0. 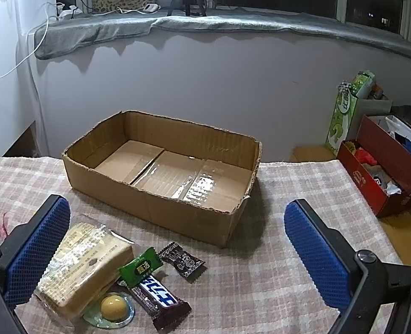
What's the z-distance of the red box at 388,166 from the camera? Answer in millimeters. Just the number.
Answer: 676
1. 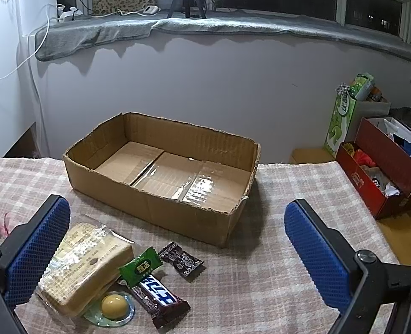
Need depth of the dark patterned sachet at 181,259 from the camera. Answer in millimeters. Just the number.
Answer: 286
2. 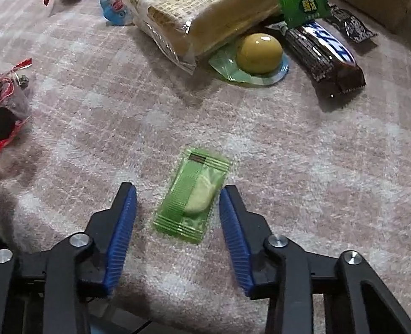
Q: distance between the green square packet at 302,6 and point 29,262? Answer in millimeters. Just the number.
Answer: 199
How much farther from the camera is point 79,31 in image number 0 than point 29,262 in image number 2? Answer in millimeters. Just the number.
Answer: 564
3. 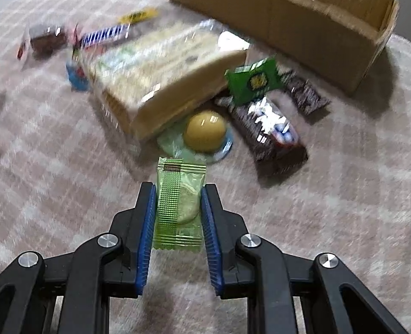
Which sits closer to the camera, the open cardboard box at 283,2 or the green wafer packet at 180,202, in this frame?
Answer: green wafer packet
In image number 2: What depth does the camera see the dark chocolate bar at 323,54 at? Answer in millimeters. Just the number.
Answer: 136
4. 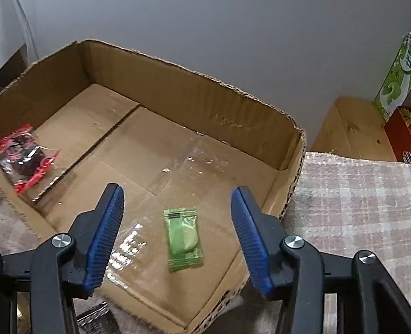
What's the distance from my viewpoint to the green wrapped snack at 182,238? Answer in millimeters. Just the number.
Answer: 184
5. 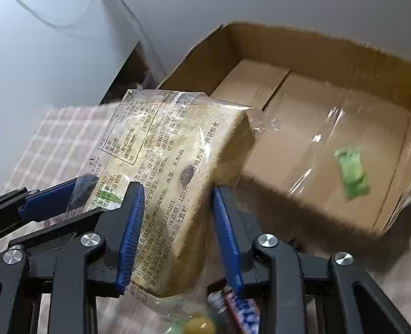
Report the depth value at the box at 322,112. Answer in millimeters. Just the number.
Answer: 255
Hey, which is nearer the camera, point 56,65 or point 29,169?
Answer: point 29,169
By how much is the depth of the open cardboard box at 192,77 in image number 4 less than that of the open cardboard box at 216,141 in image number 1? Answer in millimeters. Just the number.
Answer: 211
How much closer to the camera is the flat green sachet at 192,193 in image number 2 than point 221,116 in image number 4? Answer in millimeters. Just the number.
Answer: 99
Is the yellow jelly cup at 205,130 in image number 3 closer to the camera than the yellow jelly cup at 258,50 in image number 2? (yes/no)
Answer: no
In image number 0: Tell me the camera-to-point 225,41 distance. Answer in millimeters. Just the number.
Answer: 703
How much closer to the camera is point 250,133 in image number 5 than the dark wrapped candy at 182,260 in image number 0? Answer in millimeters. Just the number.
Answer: 149
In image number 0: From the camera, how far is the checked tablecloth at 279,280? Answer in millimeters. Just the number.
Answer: 270
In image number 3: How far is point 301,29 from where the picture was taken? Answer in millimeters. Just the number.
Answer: 192
